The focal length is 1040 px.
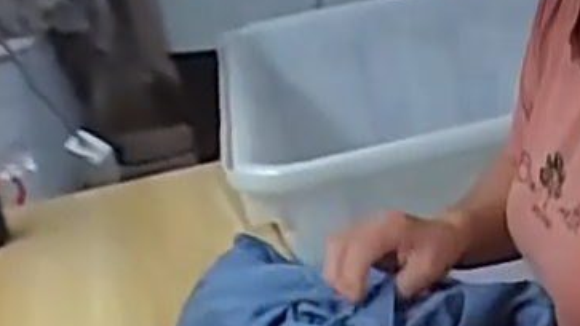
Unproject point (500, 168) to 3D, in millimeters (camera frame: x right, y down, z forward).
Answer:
(181, 5, 886)

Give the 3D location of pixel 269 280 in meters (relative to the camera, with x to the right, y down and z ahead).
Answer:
(-0.016, 0.093, 0.832)

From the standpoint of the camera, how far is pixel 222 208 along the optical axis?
1167 mm

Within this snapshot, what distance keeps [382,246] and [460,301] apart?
74mm

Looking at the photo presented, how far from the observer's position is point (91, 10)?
2.547 metres

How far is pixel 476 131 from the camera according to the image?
1.036 m

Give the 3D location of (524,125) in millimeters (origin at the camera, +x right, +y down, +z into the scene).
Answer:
(193, -31, 844)

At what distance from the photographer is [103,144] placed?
4.776ft

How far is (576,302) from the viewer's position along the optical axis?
2.200 feet

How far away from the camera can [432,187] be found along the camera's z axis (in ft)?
3.543

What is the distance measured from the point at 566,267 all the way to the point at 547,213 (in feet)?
0.179

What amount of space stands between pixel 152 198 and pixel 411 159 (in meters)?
0.380

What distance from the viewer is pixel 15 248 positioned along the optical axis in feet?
3.927

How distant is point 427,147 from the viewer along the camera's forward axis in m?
1.028

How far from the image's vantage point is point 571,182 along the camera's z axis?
0.711 meters
